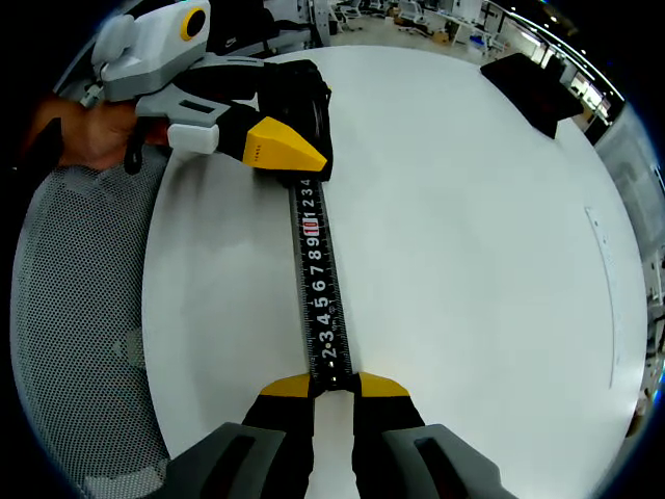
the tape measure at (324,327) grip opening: 21 mm
